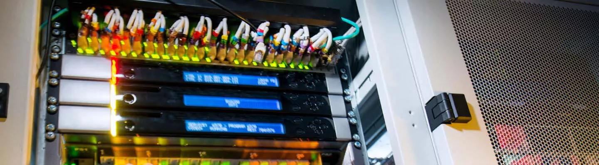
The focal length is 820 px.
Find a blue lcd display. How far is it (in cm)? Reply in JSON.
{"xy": [234, 127], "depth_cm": 130.2}
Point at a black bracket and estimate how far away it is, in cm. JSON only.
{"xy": [446, 110], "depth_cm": 120.3}
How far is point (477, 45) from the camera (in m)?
1.342
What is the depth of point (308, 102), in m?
1.378
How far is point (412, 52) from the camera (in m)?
1.309
